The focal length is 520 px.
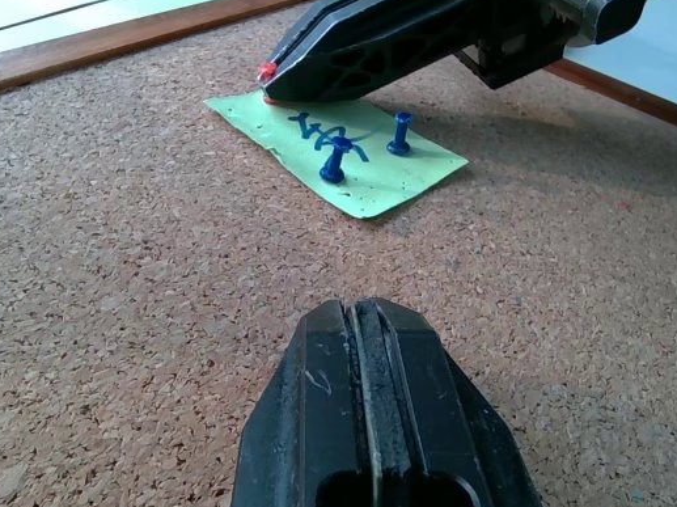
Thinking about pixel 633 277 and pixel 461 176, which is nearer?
pixel 633 277

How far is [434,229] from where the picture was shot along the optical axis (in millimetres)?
148

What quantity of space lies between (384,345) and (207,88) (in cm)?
13.5

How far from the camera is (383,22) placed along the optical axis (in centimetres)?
16.6

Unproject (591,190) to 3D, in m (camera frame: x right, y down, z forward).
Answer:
(0.086, -0.021, 0.180)

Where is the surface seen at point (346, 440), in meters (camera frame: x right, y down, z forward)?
(0.001, 0.023, 0.061)

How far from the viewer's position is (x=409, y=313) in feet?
0.30

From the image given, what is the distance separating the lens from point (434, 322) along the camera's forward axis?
0.401 feet

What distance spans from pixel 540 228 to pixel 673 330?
0.145ft

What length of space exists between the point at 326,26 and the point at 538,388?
12.2 centimetres

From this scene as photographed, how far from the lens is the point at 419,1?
6.55 inches

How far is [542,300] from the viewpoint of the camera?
13.5 cm

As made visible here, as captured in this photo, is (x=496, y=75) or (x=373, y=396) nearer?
(x=373, y=396)

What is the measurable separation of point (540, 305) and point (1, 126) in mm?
158

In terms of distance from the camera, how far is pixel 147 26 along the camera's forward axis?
0.20 metres

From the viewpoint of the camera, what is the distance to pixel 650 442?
11.0cm

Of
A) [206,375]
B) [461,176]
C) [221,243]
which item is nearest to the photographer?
[206,375]

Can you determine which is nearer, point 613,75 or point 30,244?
point 30,244

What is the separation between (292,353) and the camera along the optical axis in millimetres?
87

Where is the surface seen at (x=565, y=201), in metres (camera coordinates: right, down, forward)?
(0.074, -0.017, 0.172)

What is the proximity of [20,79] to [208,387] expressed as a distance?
12.8 cm

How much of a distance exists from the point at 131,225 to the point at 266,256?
0.113 ft

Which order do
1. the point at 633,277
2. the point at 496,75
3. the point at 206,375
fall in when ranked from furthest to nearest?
the point at 496,75, the point at 633,277, the point at 206,375
